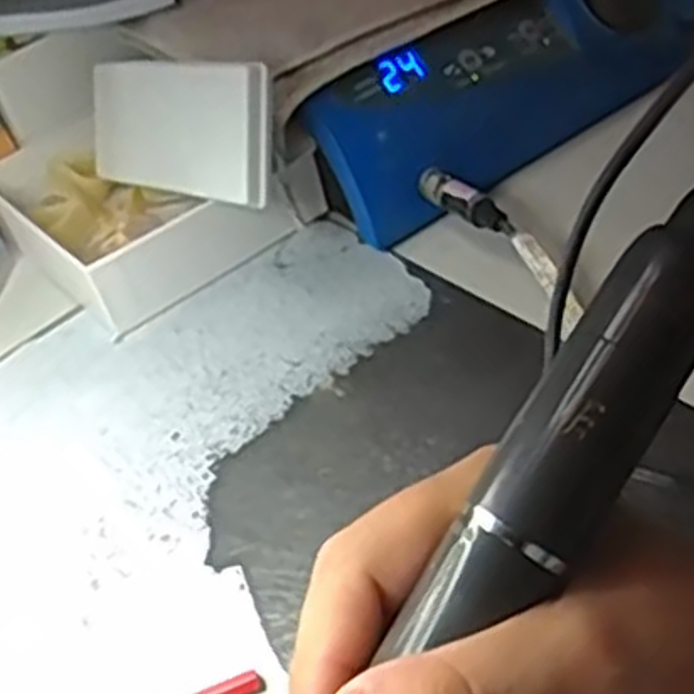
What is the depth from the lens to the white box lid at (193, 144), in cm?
49.3
